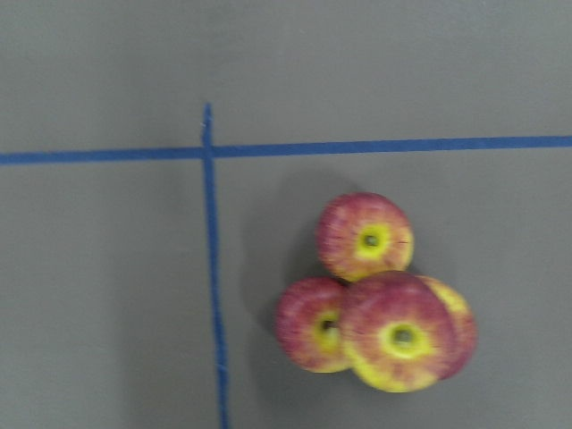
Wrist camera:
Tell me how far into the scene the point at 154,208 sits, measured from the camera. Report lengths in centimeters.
34.7 centimeters
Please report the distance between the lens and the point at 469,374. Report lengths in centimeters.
35.5 centimeters
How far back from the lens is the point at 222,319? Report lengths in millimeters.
348 millimeters
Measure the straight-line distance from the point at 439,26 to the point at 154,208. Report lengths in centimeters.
28.3 centimeters
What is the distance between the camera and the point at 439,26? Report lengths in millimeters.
347 millimeters
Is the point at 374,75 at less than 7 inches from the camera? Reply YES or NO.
NO
